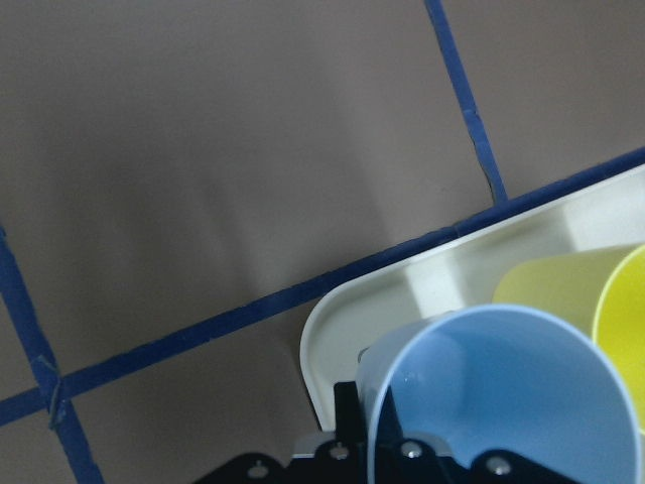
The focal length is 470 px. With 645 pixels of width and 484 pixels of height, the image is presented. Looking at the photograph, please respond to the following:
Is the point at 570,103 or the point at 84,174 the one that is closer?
the point at 84,174

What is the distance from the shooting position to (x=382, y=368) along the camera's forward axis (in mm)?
145

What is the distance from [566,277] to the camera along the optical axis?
0.204 meters

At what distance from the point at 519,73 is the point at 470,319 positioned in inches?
6.25

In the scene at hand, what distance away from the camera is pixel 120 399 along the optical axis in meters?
0.213

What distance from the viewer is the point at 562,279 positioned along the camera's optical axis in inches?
8.10

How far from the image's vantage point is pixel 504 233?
0.254 metres

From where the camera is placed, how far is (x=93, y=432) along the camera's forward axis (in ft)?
0.687

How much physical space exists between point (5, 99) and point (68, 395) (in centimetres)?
13.3

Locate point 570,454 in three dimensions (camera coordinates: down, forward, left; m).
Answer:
(0.074, 0.163, -0.084)

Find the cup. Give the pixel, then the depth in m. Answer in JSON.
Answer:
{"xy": [504, 393], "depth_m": 0.187}

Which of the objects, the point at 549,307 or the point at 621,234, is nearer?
the point at 549,307

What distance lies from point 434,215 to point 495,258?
40mm

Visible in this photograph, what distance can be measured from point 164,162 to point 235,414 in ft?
0.404

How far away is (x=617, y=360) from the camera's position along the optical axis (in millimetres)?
222

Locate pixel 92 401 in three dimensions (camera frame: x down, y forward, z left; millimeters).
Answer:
(72, 211, 107)

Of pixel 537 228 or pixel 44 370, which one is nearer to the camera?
pixel 44 370

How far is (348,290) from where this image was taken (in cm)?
23.2
